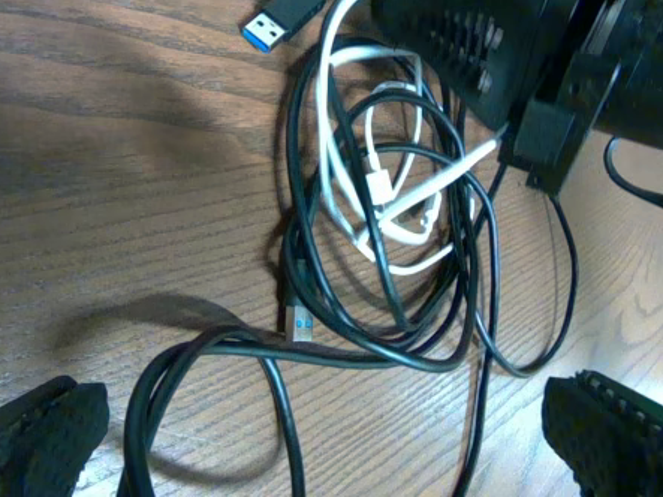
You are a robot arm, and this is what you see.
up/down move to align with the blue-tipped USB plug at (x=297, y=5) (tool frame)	up: 67 millimeters
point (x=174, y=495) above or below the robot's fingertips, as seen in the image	below
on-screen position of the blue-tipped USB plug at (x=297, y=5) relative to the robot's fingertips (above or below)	above
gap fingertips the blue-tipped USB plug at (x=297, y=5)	158 millimeters
